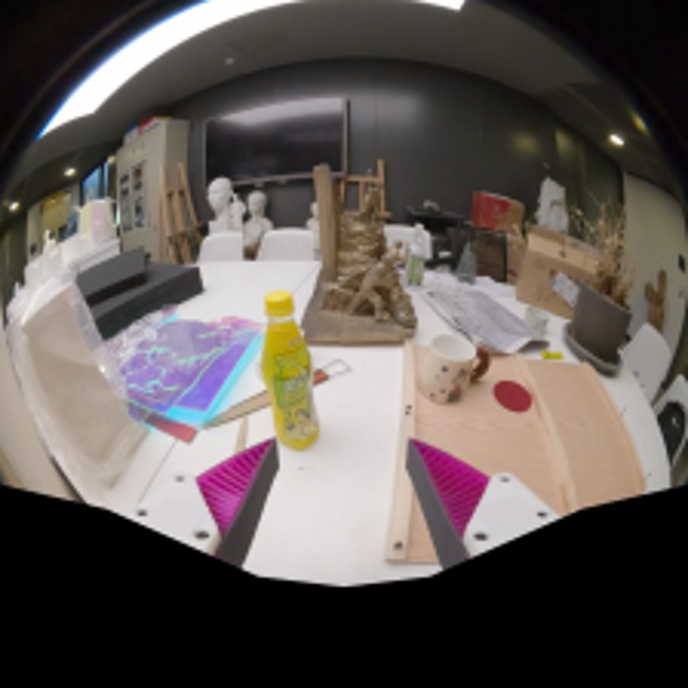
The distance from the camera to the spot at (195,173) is 217 centimeters.
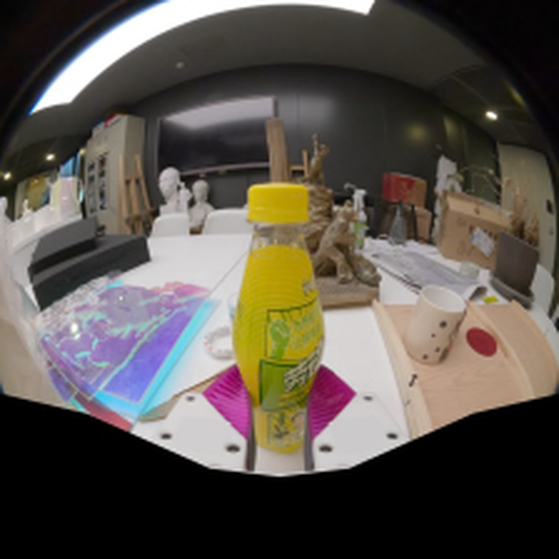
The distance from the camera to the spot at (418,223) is 168 centimeters.
